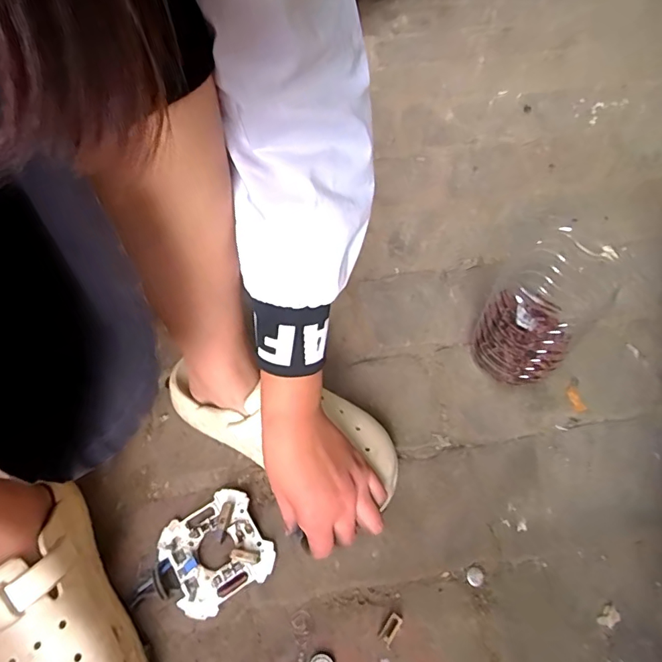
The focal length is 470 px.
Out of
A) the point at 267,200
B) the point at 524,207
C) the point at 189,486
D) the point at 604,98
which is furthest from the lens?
the point at 604,98

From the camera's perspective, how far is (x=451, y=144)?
0.78 m

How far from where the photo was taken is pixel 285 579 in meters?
0.43

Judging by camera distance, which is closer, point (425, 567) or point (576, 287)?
point (425, 567)

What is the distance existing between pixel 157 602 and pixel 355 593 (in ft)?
0.57

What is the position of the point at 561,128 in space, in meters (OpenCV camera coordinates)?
(0.377, -0.331, 0.776)

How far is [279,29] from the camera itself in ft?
0.75

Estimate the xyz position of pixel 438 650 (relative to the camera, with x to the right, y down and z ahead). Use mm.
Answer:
(91, 271, 403)

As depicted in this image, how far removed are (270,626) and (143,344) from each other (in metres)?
0.29

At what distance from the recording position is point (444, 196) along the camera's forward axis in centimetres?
71.3

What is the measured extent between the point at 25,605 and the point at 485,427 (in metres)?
0.43

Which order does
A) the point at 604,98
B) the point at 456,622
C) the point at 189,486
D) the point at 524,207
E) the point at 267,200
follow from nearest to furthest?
1. the point at 267,200
2. the point at 456,622
3. the point at 189,486
4. the point at 524,207
5. the point at 604,98

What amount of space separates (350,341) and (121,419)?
310 mm

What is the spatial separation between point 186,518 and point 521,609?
1.033 ft

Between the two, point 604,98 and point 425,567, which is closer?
point 425,567

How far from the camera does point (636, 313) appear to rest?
1.874 feet

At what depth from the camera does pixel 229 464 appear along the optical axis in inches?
19.04

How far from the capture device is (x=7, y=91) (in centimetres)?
13.5

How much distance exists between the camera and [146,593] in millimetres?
414

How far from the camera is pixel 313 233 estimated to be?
0.30m

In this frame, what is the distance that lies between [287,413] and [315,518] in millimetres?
84

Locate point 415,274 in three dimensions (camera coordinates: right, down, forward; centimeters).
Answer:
(11.1, -7.4, 62.3)

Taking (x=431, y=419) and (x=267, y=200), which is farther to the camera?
(x=431, y=419)
